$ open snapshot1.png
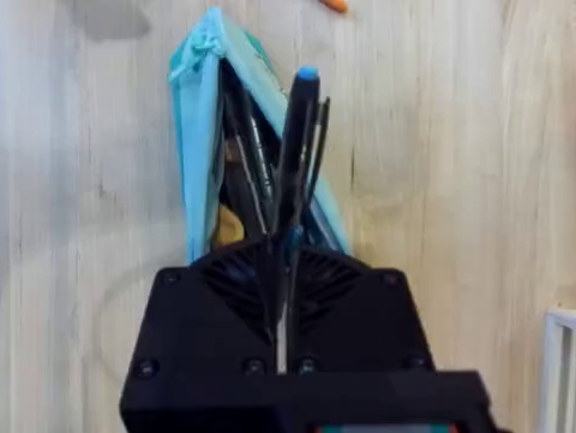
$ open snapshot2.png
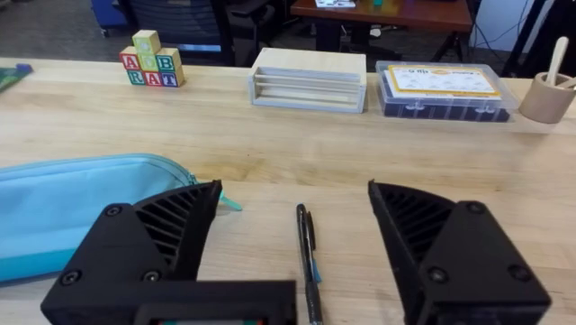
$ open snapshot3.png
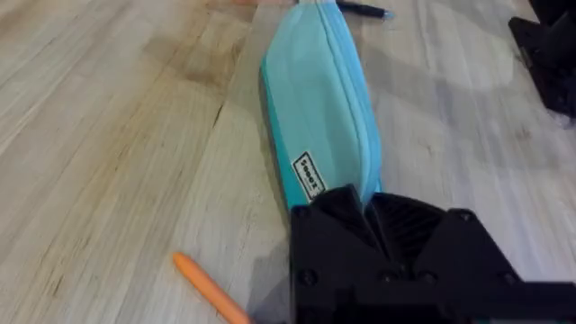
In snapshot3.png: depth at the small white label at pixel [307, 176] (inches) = 8.9
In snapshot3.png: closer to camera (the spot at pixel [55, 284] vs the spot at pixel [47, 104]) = spot at pixel [55, 284]
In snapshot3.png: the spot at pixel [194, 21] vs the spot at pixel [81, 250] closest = spot at pixel [81, 250]
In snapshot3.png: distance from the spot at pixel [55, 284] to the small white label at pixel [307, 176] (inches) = 6.8
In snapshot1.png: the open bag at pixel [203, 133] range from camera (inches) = 10.8
